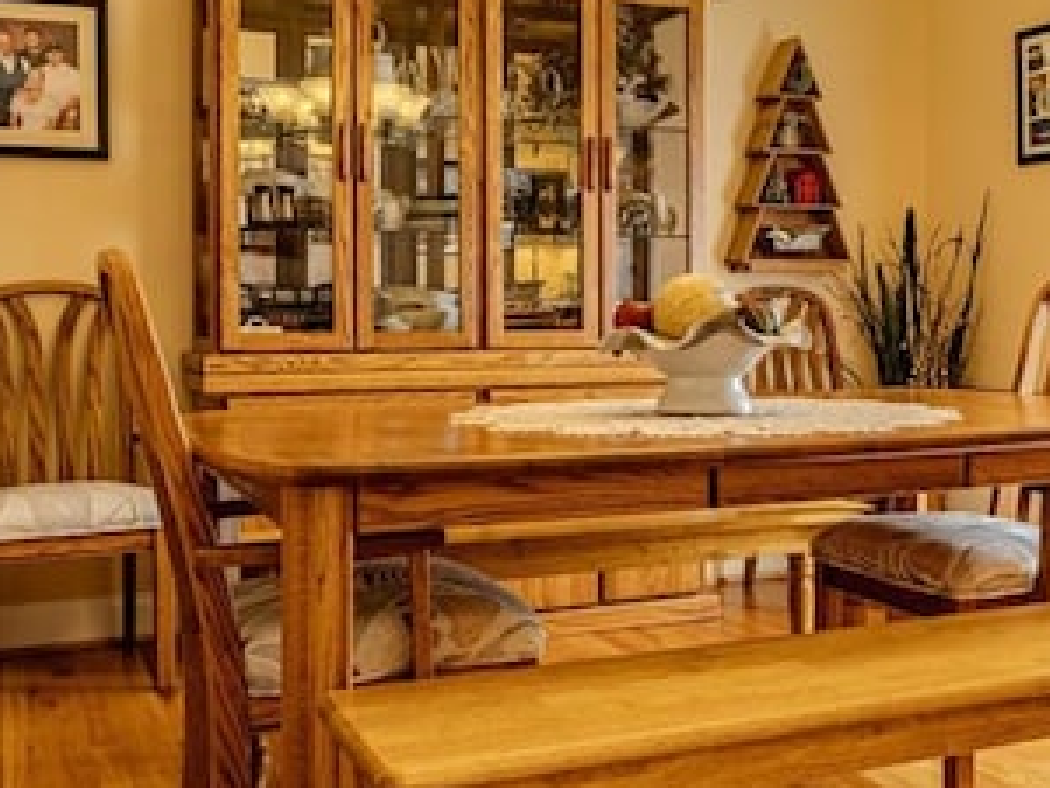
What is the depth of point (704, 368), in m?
2.172
